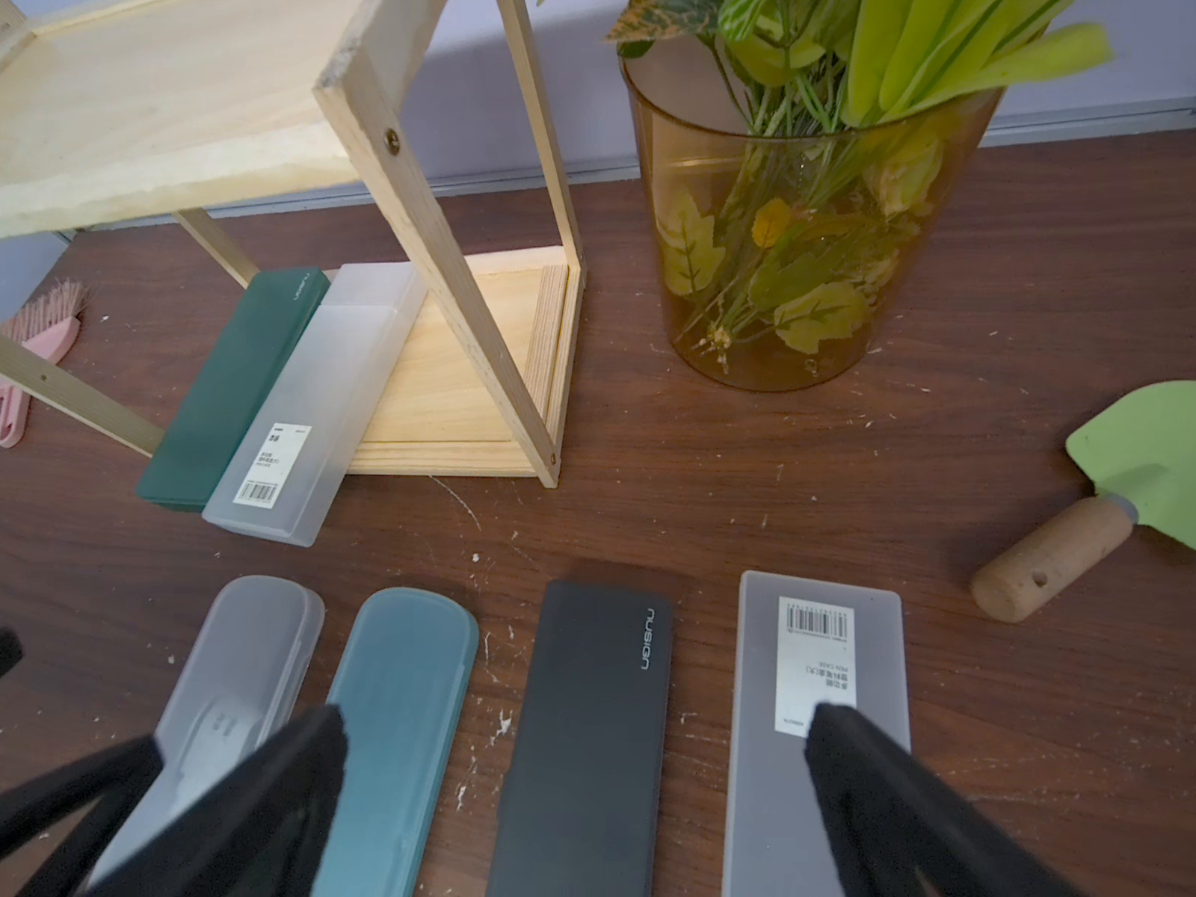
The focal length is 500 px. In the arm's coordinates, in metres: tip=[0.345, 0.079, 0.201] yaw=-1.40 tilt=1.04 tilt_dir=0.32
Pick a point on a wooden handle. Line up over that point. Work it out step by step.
Wooden handle: pixel (1058, 558)
Spot straight below the gripper: (639, 768)
Offset right in the image ~ 0.193 m
Offset up in the image ~ 0.075 m
Image right, in the arm's axes = (cos(yaw), sin(yaw)) = (cos(-1.40), sin(-1.40)) = (0.170, -0.985)
Image up, in the arm's axes = (-sin(yaw), cos(yaw)) = (0.985, 0.170)
Move = offset right * image right + offset up * image up = 0.193 * (0.170, -0.985) + 0.075 * (0.985, 0.170) = (0.107, -0.177) m
Goal = tip + move = (0.345, 0.079) + (0.107, -0.177) = (0.452, -0.098) m
Length of the move = sqrt(0.107**2 + (-0.177)**2) = 0.207 m
Already lined up (within 0.02 m)? 0.207 >= 0.02, so no
